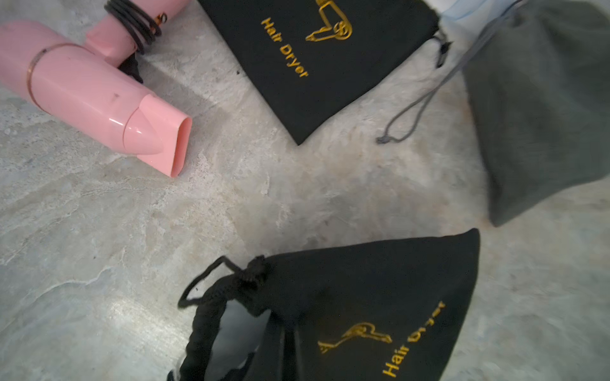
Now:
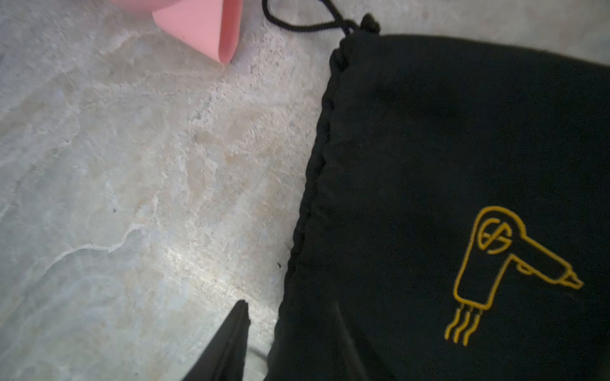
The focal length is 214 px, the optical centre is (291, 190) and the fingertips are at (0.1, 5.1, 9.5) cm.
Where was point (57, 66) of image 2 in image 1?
[69, 169]
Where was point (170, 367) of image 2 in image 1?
[118, 361]
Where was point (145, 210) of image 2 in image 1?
[115, 257]
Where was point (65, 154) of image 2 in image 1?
[65, 222]
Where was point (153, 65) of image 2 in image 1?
[132, 173]
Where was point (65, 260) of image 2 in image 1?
[53, 291]
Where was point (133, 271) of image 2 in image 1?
[101, 296]
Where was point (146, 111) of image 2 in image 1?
[124, 198]
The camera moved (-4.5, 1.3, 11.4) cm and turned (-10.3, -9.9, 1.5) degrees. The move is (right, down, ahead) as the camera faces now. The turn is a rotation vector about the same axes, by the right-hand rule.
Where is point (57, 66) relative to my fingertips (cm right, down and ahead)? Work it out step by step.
In image 1: (69, 169)
Lens distortion: small
Corrected for the turn = (69, 169) rotated by (10.3, 9.9, -1.5) degrees = (129, 140)
Parallax in y = 140 - 66 = 74 px
Pixels from centre = 140 - 190 = -50 px
Depth = (focal length * move down - pixels from centre * move ahead) / parallax = (214 * 1.3 - (-50) * 11.4) / 74 = (278.2 - (-570)) / 74 = 848.2 / 74 = 11.5 cm
Right of the camera ≈ -12.6 cm
Down from the camera ≈ -6.2 cm
Offset = (right, down, depth) - fingertips = (-12.6, -6.2, 11.5) - (0.1, 5.1, 9.5) = (-12.7, -11.3, 2.0) cm
Is that point where the fingertips would close? no
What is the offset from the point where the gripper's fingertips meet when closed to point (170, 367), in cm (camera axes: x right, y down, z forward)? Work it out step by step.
In image 1: (118, 361)
Lens distortion: small
Corrected for the turn = (118, 361) rotated by (10.3, 9.9, -1.5) degrees = (189, 295)
Parallax in y = 295 - 367 = -72 px
Pixels from centre = 295 - 190 = 105 px
Depth = (focal length * move down - pixels from centre * move ahead) / parallax = (214 * 1.3 - 105 * 11.4) / (-72) = (278.2 - 1197) / (-72) = -918.8 / (-72) = 12.8 cm
Right of the camera ≈ -7.3 cm
Down from the camera ≈ 9.9 cm
Offset = (right, down, depth) - fingertips = (-7.3, 9.9, 12.8) - (0.1, 5.1, 9.5) = (-7.4, 4.8, 3.3) cm
Is that point where the fingertips would close? no
